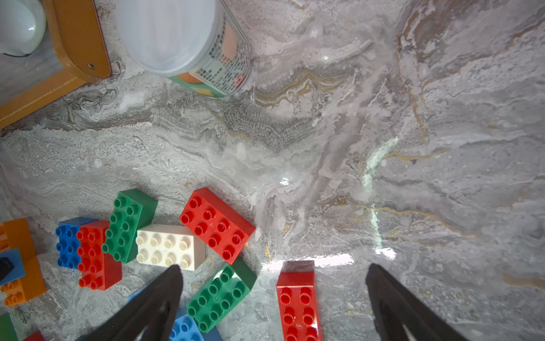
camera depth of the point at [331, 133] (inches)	6.4
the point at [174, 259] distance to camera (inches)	7.1
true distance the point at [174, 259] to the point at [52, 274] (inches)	8.2
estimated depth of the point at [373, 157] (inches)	6.1
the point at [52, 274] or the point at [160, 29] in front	point at [160, 29]
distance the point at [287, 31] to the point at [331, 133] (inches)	3.6
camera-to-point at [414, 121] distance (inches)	5.8
